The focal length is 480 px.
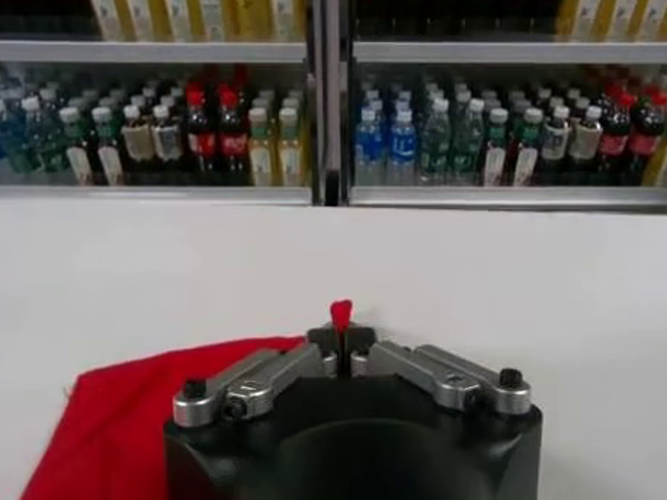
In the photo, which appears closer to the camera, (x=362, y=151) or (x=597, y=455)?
(x=597, y=455)

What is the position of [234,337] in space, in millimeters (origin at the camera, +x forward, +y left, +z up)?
(220, 45, -40)

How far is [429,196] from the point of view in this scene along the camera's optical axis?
3.719 feet

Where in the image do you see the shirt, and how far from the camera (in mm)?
(116, 423), 185 mm

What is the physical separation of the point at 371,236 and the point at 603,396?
14.5 cm

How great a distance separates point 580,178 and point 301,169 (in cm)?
68.0

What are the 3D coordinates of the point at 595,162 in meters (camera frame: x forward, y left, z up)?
(1.139, -0.633, 0.212)

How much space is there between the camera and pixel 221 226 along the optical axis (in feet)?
0.97

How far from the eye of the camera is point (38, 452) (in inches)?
6.91

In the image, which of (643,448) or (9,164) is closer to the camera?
(643,448)

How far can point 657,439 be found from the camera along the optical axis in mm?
173

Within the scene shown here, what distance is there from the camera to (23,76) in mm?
1301

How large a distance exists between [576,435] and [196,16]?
1.07 metres

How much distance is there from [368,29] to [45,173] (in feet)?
2.78

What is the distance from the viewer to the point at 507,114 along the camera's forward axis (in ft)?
3.81

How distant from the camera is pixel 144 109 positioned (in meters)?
1.15

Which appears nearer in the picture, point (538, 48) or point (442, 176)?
point (538, 48)

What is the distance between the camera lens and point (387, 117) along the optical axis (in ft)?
3.81
